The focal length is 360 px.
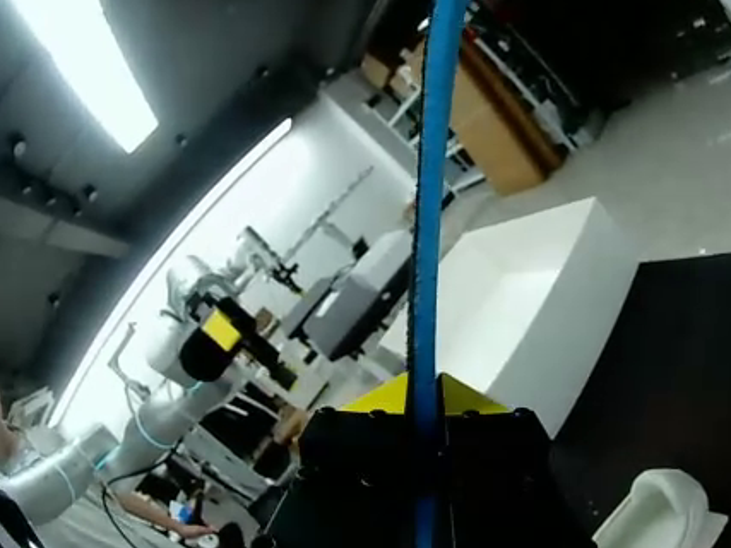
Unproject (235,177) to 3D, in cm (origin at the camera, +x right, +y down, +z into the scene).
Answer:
(-176.4, -123.5, 449.9)

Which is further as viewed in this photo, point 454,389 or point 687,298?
point 687,298

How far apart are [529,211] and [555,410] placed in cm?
276.9

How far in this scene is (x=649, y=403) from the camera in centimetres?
29.2

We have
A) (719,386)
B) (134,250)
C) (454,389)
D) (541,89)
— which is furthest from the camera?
(134,250)

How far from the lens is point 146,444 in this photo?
583 millimetres

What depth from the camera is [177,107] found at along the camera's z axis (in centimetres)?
353.3

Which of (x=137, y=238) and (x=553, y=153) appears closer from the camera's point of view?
(x=553, y=153)

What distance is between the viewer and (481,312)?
0.732 meters

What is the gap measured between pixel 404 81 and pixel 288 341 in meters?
3.442

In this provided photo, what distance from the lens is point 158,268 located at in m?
4.382

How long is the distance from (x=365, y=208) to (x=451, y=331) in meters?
4.249

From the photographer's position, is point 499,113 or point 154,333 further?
point 499,113

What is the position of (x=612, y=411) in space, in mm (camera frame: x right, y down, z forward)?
(279, 171, 332)

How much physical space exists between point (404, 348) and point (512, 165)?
3.070 m

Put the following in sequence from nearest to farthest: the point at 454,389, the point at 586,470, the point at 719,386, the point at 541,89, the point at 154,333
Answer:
the point at 454,389, the point at 719,386, the point at 586,470, the point at 154,333, the point at 541,89

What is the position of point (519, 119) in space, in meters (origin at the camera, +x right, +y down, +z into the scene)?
(1.372, -1.417, 2.876)

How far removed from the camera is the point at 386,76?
14.270 feet

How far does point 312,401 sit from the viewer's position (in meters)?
3.788

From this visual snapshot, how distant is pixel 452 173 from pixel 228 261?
3.896 meters

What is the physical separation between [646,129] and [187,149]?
5223 millimetres

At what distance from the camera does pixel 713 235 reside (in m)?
1.008

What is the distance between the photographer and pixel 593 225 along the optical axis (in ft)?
1.319
